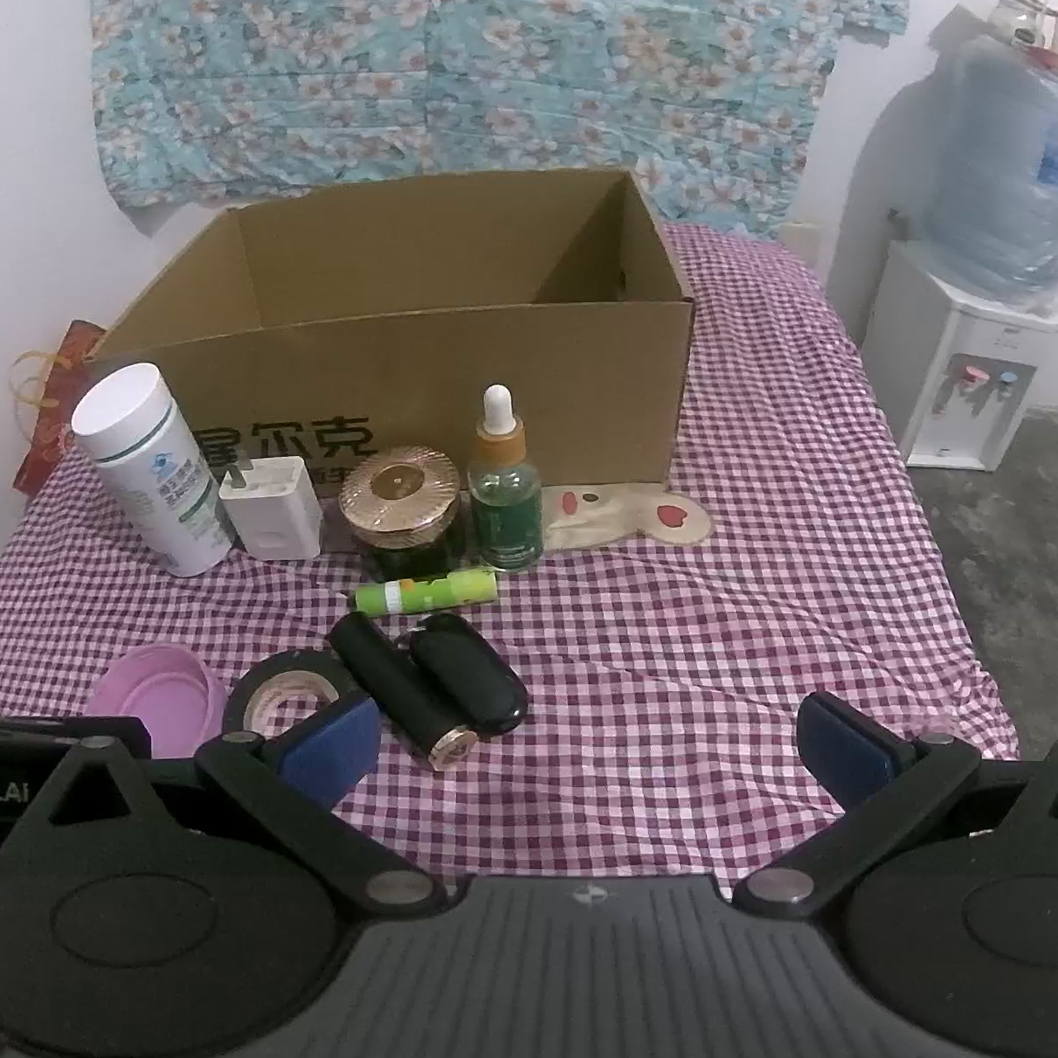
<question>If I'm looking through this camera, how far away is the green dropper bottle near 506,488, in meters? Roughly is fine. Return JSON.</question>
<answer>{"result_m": 0.27}</answer>
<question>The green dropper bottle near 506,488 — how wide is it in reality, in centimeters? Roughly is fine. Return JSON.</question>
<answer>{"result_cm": 3}</answer>
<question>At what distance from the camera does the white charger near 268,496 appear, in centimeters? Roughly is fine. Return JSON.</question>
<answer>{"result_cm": 28}</answer>
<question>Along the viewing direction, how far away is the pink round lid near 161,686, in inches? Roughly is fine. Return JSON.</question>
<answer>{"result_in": 10}</answer>
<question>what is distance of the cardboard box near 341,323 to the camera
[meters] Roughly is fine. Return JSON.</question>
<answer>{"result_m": 0.26}</answer>
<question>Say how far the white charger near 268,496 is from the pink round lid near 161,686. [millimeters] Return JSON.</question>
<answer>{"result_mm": 106}</answer>
